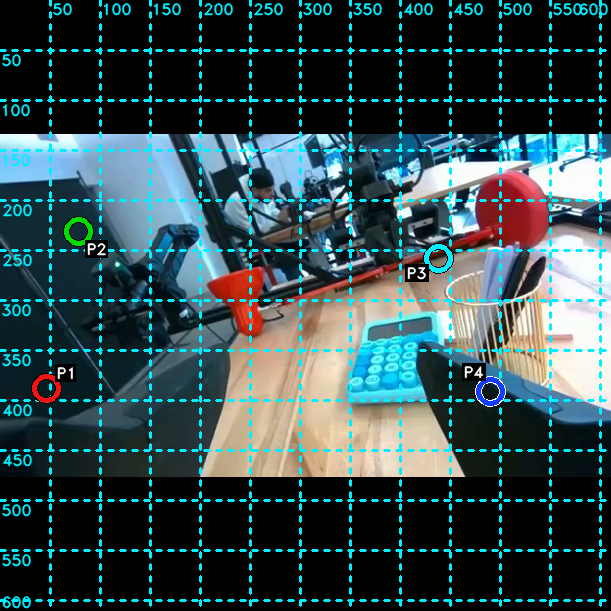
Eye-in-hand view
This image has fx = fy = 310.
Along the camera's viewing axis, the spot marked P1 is 6.5 ft out.
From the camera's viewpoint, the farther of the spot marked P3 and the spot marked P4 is the spot marked P3.
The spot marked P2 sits 8.6 ft from the camera.
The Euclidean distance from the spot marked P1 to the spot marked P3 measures 8.0 ft.
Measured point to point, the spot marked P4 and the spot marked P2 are 10.7 ft apart.
